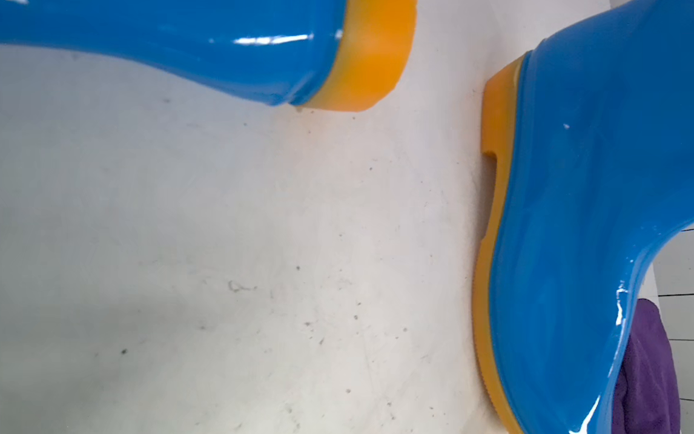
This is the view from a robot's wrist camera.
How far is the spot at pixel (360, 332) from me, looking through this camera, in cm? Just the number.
17.4
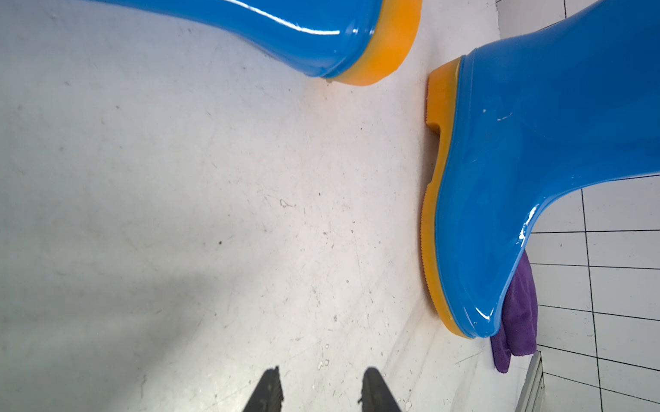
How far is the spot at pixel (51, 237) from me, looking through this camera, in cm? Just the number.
7.5
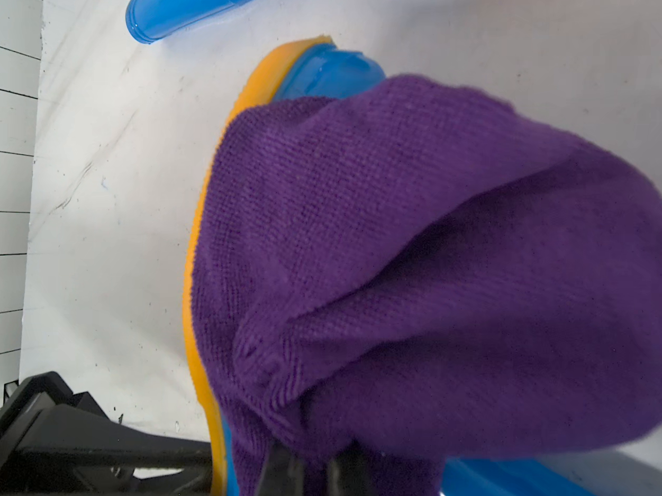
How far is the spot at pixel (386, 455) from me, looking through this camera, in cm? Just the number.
8.8
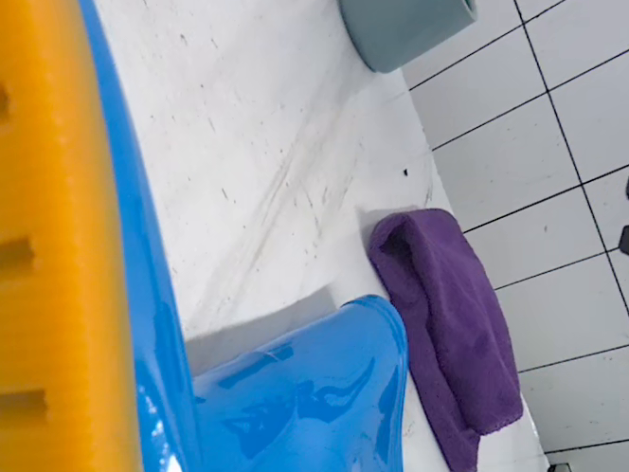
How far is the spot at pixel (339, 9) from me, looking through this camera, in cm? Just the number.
50.2
